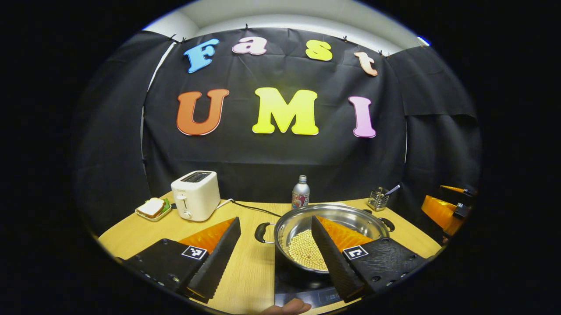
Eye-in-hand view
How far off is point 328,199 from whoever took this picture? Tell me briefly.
Somewhere near 75.3 cm.
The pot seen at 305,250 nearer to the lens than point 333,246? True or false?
False
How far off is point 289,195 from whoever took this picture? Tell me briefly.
Approximately 73.4 cm.
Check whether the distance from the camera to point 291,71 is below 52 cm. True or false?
False
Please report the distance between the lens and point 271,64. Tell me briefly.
Looks like 63.3 cm.
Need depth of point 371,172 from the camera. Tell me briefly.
Around 69.1 cm.
